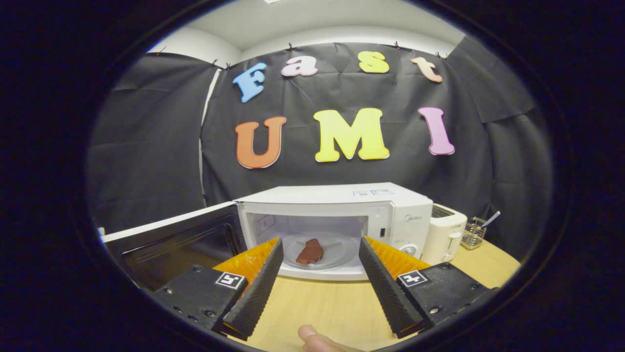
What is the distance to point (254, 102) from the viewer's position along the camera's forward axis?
801 mm

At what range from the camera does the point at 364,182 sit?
712 mm

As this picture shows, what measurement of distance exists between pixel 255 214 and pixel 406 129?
30.82 inches

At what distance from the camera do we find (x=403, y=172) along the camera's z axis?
0.664m

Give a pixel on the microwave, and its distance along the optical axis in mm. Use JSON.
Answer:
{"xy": [337, 214], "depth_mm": 292}

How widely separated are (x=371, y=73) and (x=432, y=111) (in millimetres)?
428

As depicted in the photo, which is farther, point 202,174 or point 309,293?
point 202,174

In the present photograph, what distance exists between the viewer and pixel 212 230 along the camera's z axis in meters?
0.244

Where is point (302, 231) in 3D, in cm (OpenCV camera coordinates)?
(-5.0, 23.5, 59.2)

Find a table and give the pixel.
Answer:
[331,308]

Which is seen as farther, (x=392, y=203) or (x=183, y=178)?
(x=183, y=178)

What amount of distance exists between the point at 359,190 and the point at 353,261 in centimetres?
22.3

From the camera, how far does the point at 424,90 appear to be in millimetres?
596

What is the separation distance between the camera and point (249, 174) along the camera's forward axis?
814 mm

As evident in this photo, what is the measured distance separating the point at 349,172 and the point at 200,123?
1027mm

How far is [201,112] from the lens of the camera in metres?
0.769

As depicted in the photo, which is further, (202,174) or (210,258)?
(202,174)

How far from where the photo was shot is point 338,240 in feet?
1.628

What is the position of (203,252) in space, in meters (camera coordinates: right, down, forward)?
(-0.206, 0.152, 0.206)
